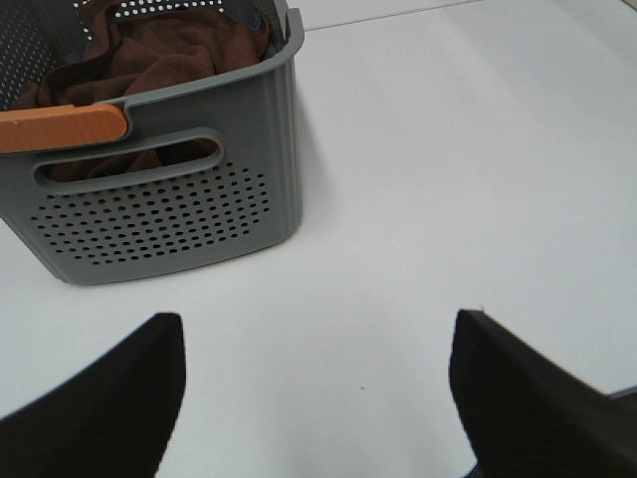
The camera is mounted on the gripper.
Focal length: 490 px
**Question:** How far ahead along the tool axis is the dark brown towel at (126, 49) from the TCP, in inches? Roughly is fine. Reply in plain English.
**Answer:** 16 inches along the approach axis.

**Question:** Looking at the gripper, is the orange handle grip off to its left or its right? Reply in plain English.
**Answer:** Left!

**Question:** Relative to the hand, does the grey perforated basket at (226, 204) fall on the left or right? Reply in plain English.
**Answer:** Confirmed: left.

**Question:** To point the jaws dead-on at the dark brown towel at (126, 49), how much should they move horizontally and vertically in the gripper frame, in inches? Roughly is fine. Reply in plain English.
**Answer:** 7 inches to the left and 2 inches up to line up with the dark brown towel at (126, 49).

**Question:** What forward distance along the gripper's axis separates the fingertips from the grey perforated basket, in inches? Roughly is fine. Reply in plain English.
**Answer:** 10 inches more.

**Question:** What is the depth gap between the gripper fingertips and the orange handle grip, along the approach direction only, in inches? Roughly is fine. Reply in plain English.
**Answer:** 7 inches.

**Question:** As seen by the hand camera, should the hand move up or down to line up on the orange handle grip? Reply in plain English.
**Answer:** Move the hand up.

